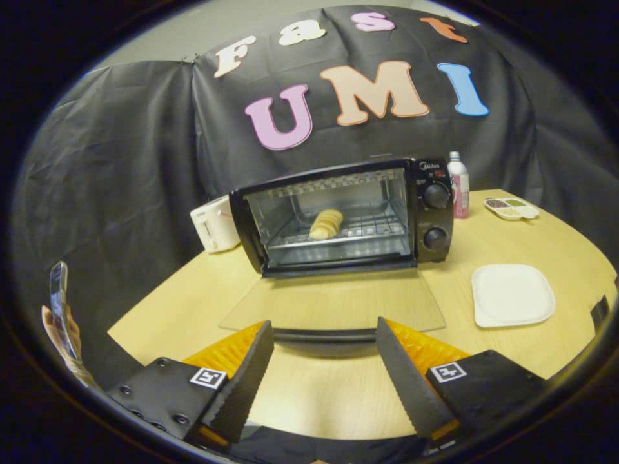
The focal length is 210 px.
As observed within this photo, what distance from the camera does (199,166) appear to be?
3.002 feet

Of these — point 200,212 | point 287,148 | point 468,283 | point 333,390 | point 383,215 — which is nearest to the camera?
point 333,390

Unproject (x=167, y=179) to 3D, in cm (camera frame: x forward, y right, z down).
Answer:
(75.7, -63.4, -27.3)

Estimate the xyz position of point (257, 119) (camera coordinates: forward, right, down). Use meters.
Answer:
(0.757, -0.229, -0.547)

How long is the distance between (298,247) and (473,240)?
380 mm

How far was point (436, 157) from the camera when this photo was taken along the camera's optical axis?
0.772 ft

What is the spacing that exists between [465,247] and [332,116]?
0.659 meters

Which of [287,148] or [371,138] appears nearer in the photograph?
[371,138]

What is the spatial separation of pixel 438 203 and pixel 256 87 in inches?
35.79

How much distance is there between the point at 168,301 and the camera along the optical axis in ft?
1.365

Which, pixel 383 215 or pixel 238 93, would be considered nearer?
pixel 383 215

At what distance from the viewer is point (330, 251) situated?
1.316ft

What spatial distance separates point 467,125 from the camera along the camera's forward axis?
511mm

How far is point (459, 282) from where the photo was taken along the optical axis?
0.264 m

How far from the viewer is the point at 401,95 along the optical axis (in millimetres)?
545

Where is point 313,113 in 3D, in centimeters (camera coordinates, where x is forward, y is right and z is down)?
(68.1, 0.4, -51.4)

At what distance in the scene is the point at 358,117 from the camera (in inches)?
25.28

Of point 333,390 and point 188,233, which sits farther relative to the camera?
point 188,233

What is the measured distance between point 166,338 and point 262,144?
0.840 m

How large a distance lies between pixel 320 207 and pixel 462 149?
603 mm

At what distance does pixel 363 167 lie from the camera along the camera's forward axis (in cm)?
27.3

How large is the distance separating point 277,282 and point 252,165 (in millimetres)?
676

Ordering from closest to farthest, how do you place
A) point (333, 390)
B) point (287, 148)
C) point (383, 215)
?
1. point (333, 390)
2. point (383, 215)
3. point (287, 148)
